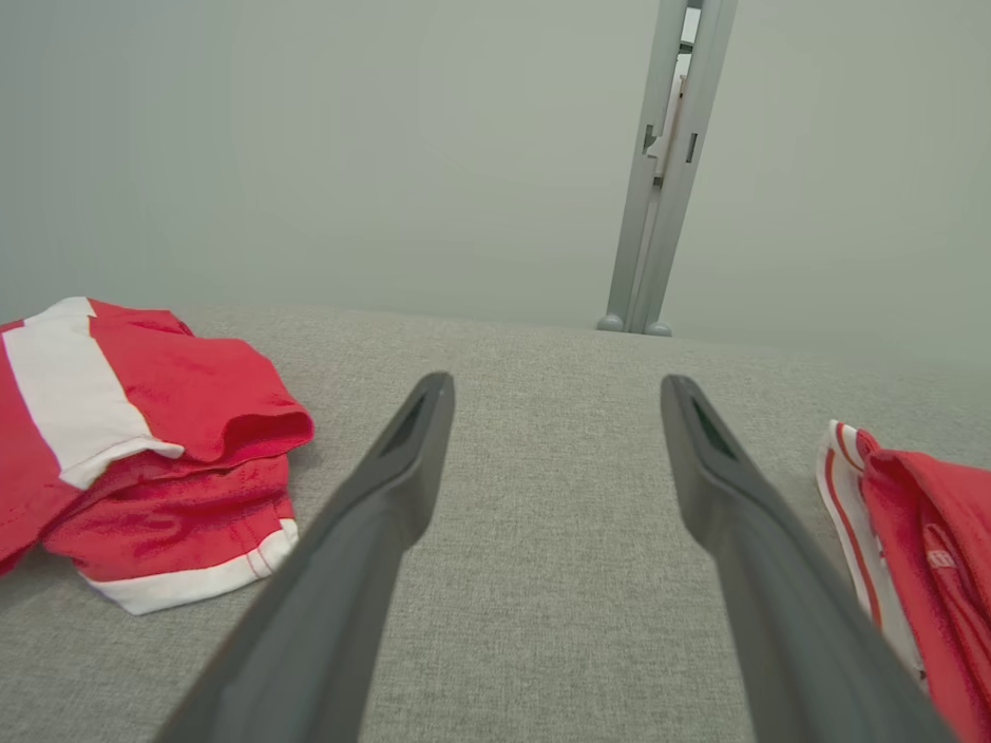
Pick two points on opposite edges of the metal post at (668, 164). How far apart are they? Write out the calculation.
True span ≈ 8.4 cm
Edges: (632, 157), (696, 170)
Apparent span = √((696 − 632)² + (170 − 157)²) = 65 px
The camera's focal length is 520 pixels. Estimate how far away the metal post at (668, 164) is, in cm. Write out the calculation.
Distance from the camera = focal length × true span / apparent span = 520 × 8.4 / 65 = 67.2 cm
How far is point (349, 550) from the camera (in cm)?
6.8
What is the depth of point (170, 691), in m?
0.174
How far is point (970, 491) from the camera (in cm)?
21.1
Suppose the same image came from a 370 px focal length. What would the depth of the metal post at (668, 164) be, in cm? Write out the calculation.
Distance from the camera = focal length × true span / apparent span = 370 × 8.4 / 65 = 47.8 cm
